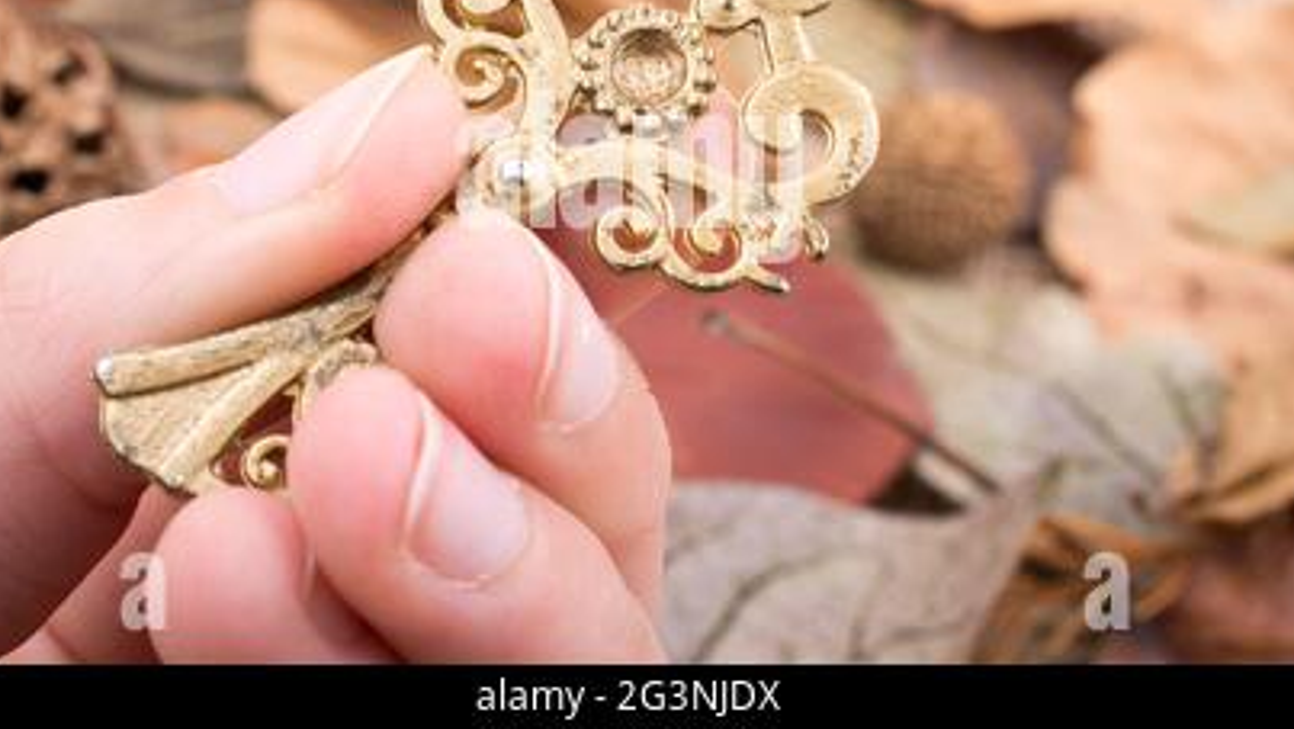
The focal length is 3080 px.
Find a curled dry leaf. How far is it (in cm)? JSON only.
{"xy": [833, 576], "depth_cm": 32.3}
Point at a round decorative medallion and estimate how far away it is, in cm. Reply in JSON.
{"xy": [647, 69], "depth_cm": 26.0}
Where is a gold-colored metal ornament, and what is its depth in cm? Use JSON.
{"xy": [560, 85], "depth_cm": 25.7}
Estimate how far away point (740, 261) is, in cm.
25.3
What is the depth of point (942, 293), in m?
0.405
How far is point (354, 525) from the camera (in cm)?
23.2
